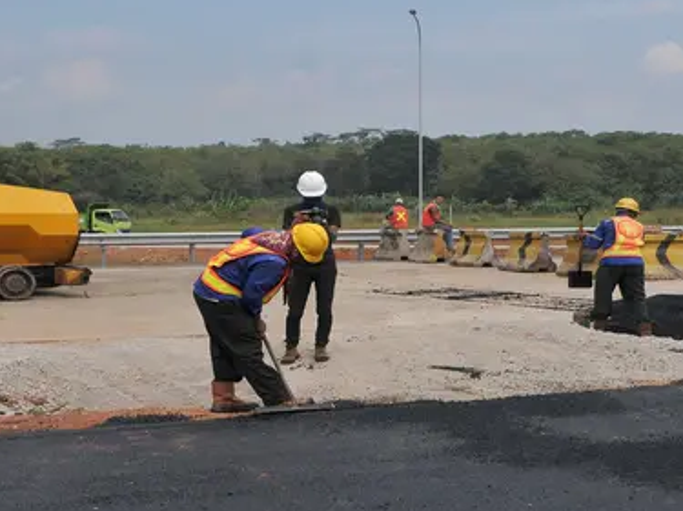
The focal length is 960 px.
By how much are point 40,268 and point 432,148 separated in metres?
59.8

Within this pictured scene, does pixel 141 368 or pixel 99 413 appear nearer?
pixel 99 413

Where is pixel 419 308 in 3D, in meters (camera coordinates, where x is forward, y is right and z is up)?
(11.90, 0.97, -0.66)

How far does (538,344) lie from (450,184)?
57812mm

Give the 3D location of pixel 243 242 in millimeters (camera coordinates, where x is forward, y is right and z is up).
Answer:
(6098, -627, 80)

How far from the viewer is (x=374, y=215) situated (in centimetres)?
4590

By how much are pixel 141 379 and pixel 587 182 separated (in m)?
60.8

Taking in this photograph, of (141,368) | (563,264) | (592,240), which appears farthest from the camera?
(563,264)

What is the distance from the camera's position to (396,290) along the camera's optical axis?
14.4 metres

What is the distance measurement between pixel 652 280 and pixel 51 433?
1217cm

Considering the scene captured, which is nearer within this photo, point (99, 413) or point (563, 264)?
point (99, 413)

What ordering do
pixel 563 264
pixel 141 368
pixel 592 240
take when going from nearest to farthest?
pixel 141 368 < pixel 592 240 < pixel 563 264

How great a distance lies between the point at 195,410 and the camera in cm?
639

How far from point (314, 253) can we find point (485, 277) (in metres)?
10.7

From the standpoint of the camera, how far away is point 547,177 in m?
64.8

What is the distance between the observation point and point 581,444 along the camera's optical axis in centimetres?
547

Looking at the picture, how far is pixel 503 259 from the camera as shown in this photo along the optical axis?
18.5 metres

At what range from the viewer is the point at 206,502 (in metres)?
4.39

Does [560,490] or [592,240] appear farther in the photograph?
[592,240]

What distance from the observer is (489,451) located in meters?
5.29

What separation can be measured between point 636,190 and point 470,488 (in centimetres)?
6313

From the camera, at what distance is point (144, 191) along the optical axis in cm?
6235

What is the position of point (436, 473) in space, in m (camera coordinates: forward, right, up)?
(4.88, 0.48, -1.12)
